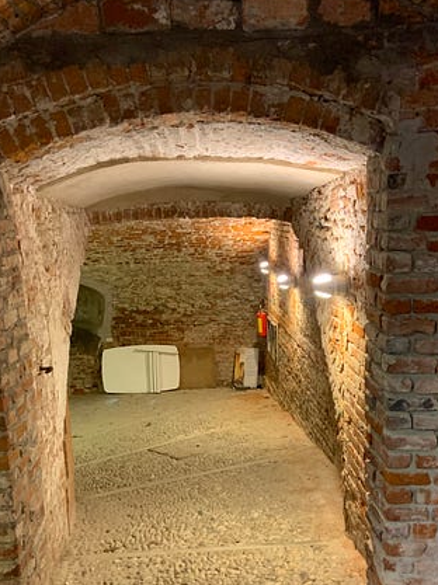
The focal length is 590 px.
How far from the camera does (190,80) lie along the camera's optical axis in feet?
8.98

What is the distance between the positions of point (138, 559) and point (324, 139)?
9.80 feet

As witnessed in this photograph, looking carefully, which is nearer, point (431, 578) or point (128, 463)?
point (431, 578)

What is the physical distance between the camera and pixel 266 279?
8.93m

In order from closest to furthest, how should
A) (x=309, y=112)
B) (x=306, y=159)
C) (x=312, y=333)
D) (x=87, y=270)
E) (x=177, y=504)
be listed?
(x=309, y=112) < (x=306, y=159) < (x=177, y=504) < (x=312, y=333) < (x=87, y=270)

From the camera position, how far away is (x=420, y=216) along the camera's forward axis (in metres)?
2.82

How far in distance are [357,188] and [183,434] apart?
160 inches

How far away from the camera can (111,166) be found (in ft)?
13.3

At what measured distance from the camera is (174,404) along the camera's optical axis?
8.22 meters

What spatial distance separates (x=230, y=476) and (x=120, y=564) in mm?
1707

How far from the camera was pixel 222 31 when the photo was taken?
2.71 m

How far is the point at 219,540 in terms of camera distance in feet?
13.8

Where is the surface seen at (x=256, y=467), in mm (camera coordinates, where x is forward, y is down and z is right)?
(5605, 1698, 360)

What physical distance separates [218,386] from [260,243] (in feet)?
8.39

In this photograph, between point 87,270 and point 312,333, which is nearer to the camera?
point 312,333

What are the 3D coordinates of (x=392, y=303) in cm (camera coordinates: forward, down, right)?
(286, 6, 84)

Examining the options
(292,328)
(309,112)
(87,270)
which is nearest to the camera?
(309,112)

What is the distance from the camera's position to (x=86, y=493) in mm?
5190

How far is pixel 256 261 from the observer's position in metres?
8.75

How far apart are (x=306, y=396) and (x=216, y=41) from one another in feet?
14.5

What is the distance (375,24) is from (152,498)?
13.0ft

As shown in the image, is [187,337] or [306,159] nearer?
[306,159]

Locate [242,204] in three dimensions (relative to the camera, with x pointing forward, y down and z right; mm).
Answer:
(6041, -882, 233)
